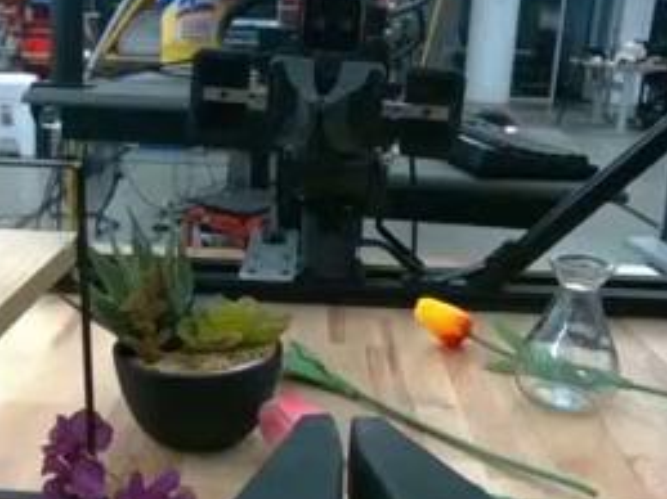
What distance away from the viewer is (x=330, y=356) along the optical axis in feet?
2.146

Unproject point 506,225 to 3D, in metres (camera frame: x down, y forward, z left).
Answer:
(-0.028, 1.026, -0.204)

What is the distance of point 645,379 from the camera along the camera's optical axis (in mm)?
644

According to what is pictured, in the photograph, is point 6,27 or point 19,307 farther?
point 6,27

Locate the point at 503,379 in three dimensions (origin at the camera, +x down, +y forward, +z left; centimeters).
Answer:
(9.8, 62.9, -12.5)

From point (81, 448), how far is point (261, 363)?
0.385 feet

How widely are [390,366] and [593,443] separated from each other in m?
0.164

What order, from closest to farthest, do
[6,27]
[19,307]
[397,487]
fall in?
[397,487]
[19,307]
[6,27]

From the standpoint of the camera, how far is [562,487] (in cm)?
48.0

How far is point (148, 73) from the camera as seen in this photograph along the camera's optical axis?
1.327 meters

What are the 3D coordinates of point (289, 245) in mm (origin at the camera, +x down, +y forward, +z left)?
(-3, 857, 47)

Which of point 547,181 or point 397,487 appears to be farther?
point 547,181

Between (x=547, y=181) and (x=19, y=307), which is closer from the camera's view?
(x=19, y=307)

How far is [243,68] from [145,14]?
0.817 meters

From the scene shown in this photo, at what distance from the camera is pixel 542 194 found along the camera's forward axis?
1.008m

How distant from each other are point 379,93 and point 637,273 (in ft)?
1.239

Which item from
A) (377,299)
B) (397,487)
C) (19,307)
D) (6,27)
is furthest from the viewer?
(6,27)

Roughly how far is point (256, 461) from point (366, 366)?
6.54 inches

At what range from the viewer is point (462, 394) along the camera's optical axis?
1.965 ft

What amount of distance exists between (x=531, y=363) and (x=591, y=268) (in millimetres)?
77

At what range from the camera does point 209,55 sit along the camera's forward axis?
1.932ft

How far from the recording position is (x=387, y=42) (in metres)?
0.623

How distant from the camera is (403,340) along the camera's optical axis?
69.6cm
